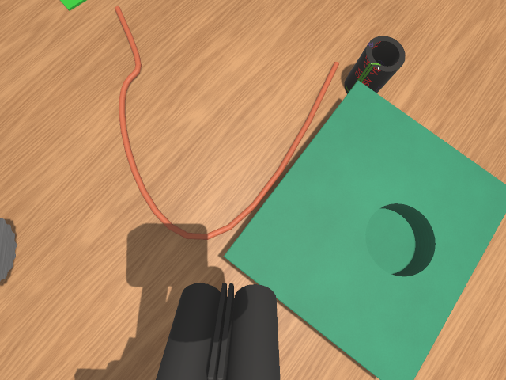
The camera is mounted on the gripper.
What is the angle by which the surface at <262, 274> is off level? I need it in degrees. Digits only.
0
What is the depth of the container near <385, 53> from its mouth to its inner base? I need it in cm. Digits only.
4
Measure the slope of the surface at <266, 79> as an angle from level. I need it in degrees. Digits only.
0
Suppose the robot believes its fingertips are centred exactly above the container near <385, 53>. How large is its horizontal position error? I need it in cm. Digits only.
20
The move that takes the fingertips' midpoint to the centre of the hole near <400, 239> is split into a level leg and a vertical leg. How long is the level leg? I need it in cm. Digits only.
12
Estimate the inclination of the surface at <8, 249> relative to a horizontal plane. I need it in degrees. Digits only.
90
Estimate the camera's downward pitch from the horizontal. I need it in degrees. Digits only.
77
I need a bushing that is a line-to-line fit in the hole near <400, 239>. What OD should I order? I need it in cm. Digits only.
5
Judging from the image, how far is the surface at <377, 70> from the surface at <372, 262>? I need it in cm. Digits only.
14
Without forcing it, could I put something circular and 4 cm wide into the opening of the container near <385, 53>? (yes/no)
no
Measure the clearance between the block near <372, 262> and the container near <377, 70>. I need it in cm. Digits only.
1
